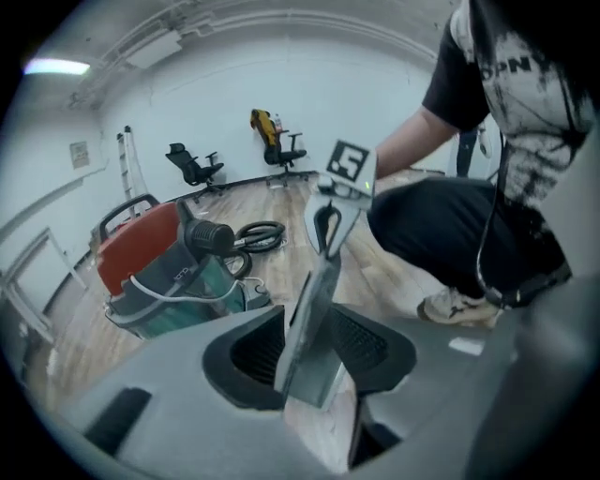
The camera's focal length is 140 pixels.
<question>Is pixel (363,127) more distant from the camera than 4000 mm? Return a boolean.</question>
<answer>False</answer>
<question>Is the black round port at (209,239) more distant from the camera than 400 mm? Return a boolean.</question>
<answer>False</answer>
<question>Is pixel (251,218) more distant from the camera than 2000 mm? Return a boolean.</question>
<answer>False</answer>
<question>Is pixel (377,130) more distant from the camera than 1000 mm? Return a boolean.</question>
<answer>True</answer>
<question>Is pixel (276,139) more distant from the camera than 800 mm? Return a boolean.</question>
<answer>True</answer>
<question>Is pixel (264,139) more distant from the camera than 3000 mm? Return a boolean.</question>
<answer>False</answer>
